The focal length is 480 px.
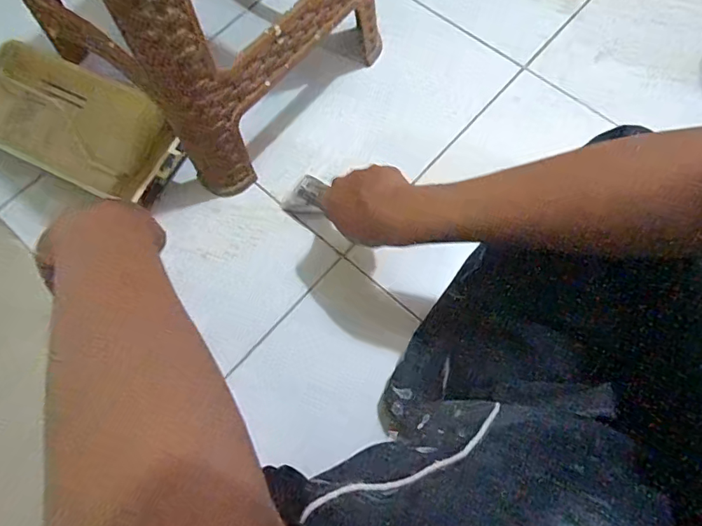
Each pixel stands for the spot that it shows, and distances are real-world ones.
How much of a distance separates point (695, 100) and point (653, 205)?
0.476 meters

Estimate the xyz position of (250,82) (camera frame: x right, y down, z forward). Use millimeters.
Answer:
(-116, -208, 554)

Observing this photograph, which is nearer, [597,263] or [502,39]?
[597,263]

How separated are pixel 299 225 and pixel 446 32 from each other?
1.300 ft

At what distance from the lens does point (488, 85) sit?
72.6 centimetres

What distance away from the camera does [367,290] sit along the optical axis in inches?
24.21

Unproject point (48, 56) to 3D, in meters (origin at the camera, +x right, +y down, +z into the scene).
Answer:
(-0.436, -0.297, 0.693)

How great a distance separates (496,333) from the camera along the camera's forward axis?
0.404 meters

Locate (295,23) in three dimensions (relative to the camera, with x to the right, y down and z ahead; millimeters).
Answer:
(-65, -283, 566)

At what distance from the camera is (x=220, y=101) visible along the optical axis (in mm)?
533

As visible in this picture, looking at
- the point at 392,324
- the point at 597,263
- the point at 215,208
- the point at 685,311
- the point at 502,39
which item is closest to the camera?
the point at 685,311

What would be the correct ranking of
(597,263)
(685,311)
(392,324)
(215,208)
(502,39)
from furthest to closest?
(502,39), (215,208), (392,324), (597,263), (685,311)

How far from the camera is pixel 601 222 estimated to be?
1.217 feet

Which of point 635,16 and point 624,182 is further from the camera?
point 635,16

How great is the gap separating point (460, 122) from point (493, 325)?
0.397m

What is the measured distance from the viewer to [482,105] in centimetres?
72.0

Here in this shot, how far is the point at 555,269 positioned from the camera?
389 mm

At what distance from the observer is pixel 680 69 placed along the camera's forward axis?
71.6 cm

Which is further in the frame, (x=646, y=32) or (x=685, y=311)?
(x=646, y=32)

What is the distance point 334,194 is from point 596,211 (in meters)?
0.255

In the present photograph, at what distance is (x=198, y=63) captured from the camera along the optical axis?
1.578 ft

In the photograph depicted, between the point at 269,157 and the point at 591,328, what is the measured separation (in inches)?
18.62

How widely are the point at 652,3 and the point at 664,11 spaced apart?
0.076 ft
